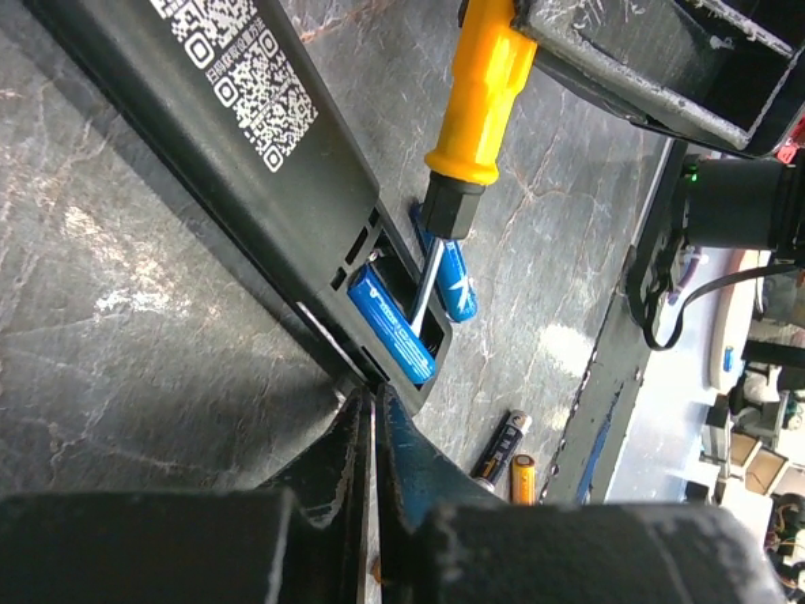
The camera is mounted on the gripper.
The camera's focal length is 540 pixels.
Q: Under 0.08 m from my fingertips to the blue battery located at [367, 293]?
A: yes
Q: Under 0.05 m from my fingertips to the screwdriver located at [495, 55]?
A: no
